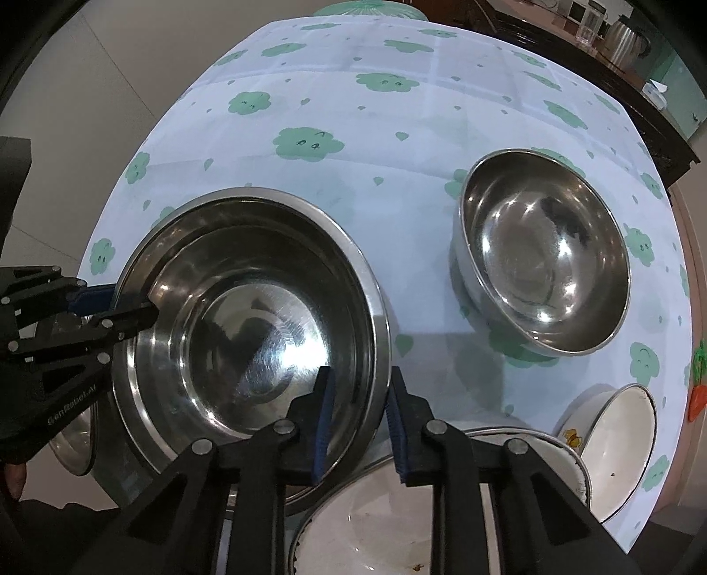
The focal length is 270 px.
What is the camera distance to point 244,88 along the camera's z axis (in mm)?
241

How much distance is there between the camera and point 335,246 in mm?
121

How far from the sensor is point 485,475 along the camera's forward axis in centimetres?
6.2

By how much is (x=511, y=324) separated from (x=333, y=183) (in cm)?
16.0

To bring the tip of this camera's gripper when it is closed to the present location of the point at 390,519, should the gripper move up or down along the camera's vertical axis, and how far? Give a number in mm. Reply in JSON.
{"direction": "down", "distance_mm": 105}

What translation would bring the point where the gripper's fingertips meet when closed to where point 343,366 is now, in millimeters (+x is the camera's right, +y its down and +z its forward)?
(-8, -2, 19)

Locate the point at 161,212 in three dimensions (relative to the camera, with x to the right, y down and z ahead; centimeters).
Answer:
(-19.4, -9.1, 20.7)

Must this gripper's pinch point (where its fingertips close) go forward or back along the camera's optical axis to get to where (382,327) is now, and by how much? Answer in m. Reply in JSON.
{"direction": "back", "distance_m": 0.019}

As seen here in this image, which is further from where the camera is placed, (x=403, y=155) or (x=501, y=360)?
(x=403, y=155)

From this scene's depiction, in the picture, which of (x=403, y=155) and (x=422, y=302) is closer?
(x=422, y=302)

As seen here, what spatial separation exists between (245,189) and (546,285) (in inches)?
7.45

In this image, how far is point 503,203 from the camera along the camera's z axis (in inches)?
5.64

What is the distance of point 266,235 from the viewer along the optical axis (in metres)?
0.149

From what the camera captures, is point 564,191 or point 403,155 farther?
point 403,155

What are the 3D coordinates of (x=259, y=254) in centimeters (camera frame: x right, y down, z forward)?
(-6.1, -3.1, 16.0)

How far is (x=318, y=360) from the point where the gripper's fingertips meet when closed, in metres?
0.041

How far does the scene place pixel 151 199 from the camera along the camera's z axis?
0.212 m

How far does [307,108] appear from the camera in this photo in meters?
0.218

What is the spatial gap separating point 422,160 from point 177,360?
0.243 m

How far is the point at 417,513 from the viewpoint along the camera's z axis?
5.43 inches

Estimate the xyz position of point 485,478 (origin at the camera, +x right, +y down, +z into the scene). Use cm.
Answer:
(3.9, 5.2, 6.2)

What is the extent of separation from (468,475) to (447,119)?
27.4cm

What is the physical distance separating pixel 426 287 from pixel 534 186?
0.341 ft

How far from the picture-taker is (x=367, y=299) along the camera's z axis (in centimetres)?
11.2

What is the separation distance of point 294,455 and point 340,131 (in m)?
0.242
